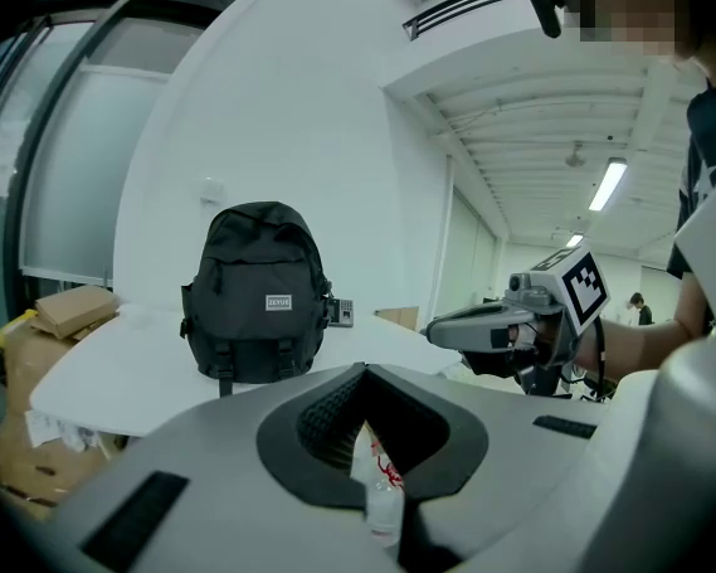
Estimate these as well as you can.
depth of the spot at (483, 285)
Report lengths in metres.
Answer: About 4.09m.
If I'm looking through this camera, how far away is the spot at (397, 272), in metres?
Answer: Around 1.47m.
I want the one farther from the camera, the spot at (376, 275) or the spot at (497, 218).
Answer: I think the spot at (497, 218).
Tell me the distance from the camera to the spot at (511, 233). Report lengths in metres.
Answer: The spot at (511, 233) sits about 4.32m away.
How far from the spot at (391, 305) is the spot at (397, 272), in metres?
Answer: approx 0.27m
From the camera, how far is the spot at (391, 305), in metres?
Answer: Somewhere near 1.50m.
